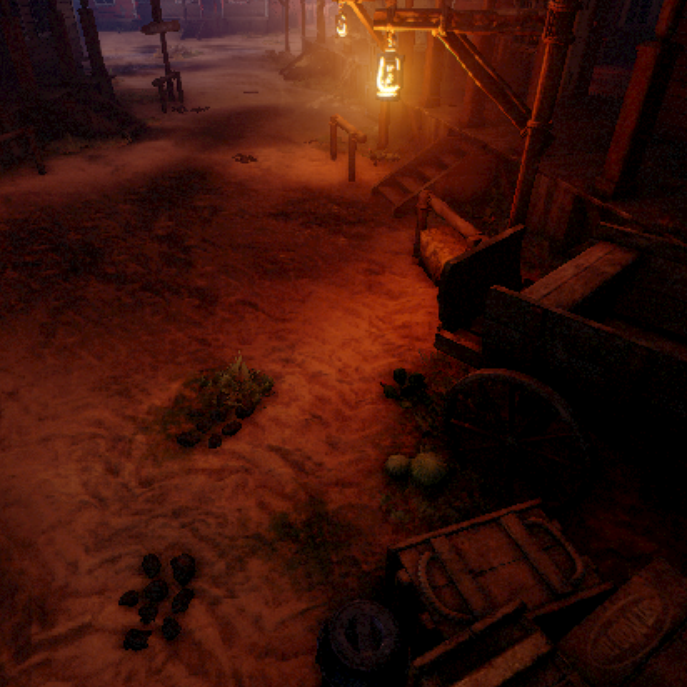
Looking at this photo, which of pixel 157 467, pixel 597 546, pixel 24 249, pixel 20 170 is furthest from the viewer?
pixel 20 170

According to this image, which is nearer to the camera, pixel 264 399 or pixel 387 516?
pixel 387 516

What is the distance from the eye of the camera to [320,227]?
874cm

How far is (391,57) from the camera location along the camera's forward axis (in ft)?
16.3

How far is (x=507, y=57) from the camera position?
1226 centimetres

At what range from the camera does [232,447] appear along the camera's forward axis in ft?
15.0

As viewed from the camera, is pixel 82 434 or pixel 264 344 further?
pixel 264 344

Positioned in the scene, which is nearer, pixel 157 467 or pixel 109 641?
pixel 109 641

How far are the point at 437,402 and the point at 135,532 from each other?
2880mm

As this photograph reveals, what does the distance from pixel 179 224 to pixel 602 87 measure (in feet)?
36.6

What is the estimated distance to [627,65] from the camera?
16.8 metres

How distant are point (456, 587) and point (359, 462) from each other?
1.65 metres

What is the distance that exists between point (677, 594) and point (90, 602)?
3.46 m

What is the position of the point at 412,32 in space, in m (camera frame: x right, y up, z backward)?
(1.51, 7.00, -12.44)

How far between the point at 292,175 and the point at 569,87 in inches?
240

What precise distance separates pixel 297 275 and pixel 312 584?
4.59 m

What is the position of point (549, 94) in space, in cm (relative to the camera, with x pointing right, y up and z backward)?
(168, 204, -459)

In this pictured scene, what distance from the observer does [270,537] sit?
3.82 metres

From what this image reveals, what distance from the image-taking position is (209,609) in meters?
3.37

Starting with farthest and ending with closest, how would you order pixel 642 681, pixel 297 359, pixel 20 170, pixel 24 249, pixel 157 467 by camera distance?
pixel 20 170, pixel 24 249, pixel 297 359, pixel 157 467, pixel 642 681

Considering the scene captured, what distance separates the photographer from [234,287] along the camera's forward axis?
703 centimetres

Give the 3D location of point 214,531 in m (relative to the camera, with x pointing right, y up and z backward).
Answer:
(-0.97, -1.39, -3.84)

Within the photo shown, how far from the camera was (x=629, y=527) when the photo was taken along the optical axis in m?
4.03
